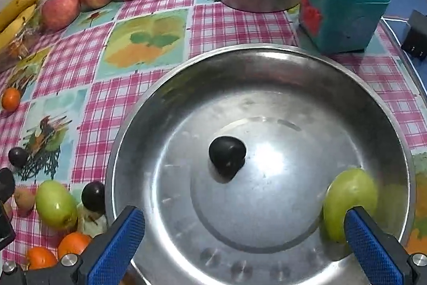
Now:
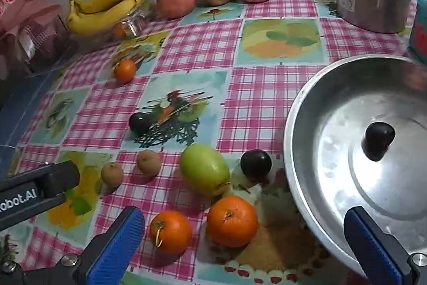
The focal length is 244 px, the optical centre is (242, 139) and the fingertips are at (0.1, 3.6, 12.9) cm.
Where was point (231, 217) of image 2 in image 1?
[70, 254]
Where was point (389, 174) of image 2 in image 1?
[243, 199]
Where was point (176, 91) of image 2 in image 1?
[47, 117]
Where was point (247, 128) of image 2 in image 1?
[95, 154]
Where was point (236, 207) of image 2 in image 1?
[74, 244]
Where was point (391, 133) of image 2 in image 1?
[240, 148]
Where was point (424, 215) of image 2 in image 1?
[292, 245]
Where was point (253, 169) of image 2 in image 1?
[91, 203]
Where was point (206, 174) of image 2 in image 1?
[50, 212]
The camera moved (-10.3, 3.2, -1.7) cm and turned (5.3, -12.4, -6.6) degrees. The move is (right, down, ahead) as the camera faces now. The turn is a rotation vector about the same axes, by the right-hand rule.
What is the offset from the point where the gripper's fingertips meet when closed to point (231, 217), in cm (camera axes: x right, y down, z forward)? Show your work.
Match in image 1: (70, 254)
Lens distortion: too large to triangulate
Depth ≈ 17.0 cm
Right of the camera ≈ -0.8 cm
Down from the camera ≈ 5.6 cm
Offset = (right, down, depth) − fingertips = (-0.8, 5.6, 17.0) − (0.1, 3.6, 12.9) = (-0.9, 2.0, 4.1) cm
Between the fingers? no
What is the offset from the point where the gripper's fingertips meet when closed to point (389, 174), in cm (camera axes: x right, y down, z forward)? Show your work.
Match in image 1: (243, 199)
Lens distortion: too large to triangulate
Depth ≈ 19.4 cm
Right of the camera ≈ 13.6 cm
Down from the camera ≈ 3.2 cm
Offset = (right, down, depth) − fingertips = (13.6, 3.2, 19.4) − (0.1, 3.6, 12.9) = (13.5, -0.4, 6.5) cm
Between the fingers? no
